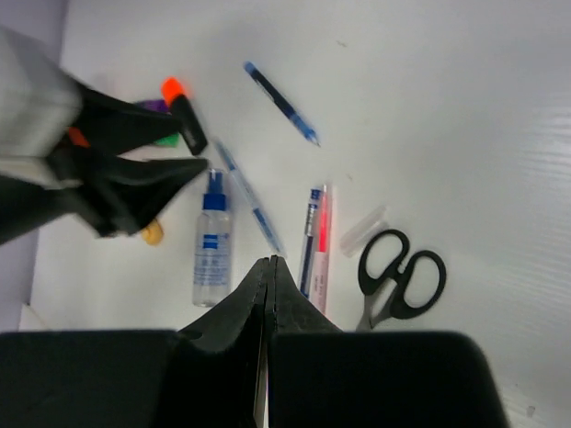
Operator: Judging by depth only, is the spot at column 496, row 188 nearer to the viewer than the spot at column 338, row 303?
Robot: yes
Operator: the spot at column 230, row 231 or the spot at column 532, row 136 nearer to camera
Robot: the spot at column 532, row 136
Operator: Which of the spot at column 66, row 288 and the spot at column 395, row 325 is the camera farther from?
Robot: the spot at column 66, row 288
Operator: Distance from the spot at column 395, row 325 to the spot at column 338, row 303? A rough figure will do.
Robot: 0.05 m
